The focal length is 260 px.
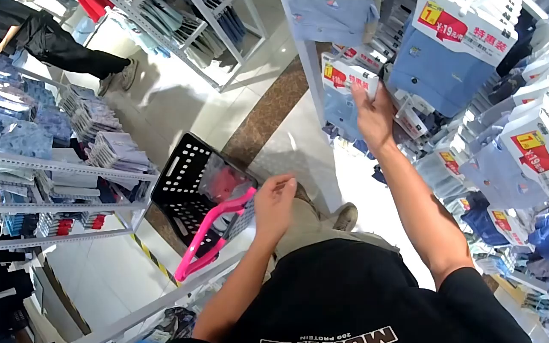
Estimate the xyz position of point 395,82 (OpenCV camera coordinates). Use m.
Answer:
(0.179, -0.136, 0.346)

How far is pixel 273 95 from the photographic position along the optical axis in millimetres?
1681

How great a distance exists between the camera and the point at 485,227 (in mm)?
455

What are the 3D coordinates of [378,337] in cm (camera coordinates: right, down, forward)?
(10.5, 17.3, 21.7)

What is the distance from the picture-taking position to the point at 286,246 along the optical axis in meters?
0.653

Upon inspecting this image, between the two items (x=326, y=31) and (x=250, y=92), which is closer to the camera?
(x=326, y=31)

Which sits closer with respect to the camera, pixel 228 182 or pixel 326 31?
pixel 326 31

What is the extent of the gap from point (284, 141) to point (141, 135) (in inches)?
45.16

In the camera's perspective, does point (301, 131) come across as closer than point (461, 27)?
No

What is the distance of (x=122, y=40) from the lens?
7.959 ft

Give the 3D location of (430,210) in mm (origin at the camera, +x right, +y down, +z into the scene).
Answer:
(245, 60, 358)

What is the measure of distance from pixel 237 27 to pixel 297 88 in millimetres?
568

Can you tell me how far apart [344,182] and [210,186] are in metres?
0.786

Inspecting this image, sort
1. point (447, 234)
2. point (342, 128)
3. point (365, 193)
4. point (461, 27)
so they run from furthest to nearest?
point (365, 193), point (342, 128), point (447, 234), point (461, 27)

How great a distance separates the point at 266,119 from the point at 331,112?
1145 millimetres

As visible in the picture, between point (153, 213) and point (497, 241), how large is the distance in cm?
208.4

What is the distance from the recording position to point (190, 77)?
6.405ft

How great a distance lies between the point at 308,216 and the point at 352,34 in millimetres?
638

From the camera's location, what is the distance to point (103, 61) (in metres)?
2.149

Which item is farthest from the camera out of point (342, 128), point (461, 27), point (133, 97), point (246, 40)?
point (133, 97)

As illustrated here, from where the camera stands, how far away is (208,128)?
1.768m

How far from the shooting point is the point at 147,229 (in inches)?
75.95

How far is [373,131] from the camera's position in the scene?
405 millimetres
